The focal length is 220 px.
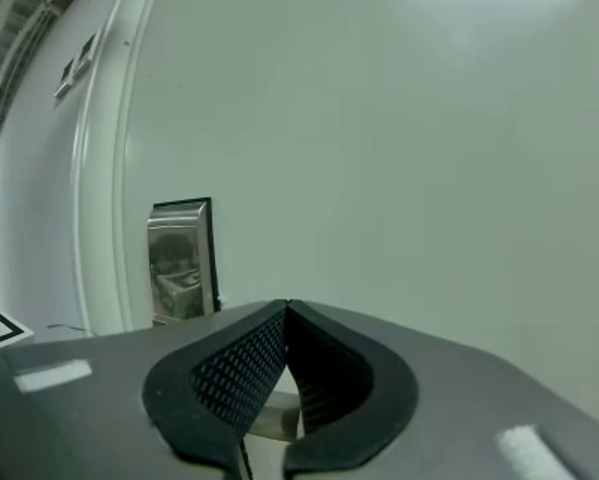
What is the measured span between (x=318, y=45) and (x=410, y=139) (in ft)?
0.324

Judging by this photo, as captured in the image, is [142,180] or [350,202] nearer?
[350,202]

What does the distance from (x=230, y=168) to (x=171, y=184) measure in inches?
2.63

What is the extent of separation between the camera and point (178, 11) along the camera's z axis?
16.6 centimetres

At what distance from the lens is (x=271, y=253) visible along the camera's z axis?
15.8cm

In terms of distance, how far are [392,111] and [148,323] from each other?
0.288 m

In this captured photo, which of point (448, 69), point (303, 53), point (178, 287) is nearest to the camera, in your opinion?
point (448, 69)

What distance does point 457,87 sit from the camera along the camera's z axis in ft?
0.353

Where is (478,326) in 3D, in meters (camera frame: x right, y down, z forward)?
(0.114, 0.059, 0.123)

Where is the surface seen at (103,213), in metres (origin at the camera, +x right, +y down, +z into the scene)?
(-0.229, -0.023, 0.213)

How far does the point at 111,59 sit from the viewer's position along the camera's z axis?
0.638 ft

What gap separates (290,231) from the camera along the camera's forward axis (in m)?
0.152

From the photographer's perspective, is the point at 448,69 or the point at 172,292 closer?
the point at 448,69

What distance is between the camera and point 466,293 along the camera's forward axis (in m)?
0.123

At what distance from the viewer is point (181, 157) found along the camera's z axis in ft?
0.574

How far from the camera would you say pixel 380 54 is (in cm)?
11.8

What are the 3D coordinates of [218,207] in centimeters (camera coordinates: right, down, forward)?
(-6.3, -2.4, 16.7)

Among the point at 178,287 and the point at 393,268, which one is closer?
the point at 393,268

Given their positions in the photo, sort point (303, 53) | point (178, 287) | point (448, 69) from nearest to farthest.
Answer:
point (448, 69) < point (303, 53) < point (178, 287)

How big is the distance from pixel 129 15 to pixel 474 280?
0.520 m

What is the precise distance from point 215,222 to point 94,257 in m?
0.192

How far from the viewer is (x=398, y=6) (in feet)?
0.351

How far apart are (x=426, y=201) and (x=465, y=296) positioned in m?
0.065
